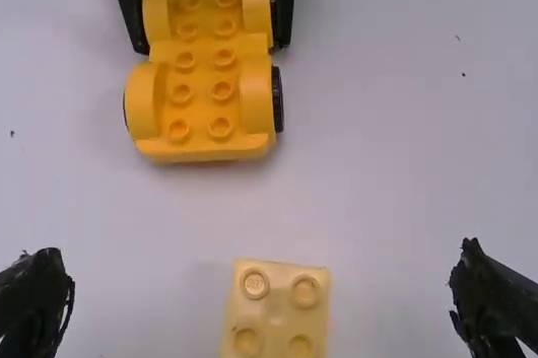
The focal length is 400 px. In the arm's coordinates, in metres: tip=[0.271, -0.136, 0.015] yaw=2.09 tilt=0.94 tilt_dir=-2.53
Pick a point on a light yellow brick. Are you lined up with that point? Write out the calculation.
Light yellow brick: pixel (277, 313)
Where the gripper would land, going straight down: (271, 288)
Gap right in the picture ≈ 0.002 m
Gap up in the picture ≈ -0.008 m
Picture right, in the arm's axes = (cos(yaw), sin(yaw)) = (cos(2.09), sin(2.09)) = (-0.496, 0.868)
Picture up, in the arm's axes = (-sin(yaw), cos(yaw)) = (-0.868, -0.496)
Move = gap right × picture right + gap up × picture up = 0.002 × (-0.496, 0.868) + (-0.008) × (-0.868, -0.496) = (0.006, 0.006) m
Goal = tip + move = (0.271, -0.136) + (0.006, 0.006) = (0.277, -0.130) m
Distance to move = √(0.006² + 0.006²) = 0.008 m
Lined up (within 0.02 m)? 0.008 < 0.02, so yes
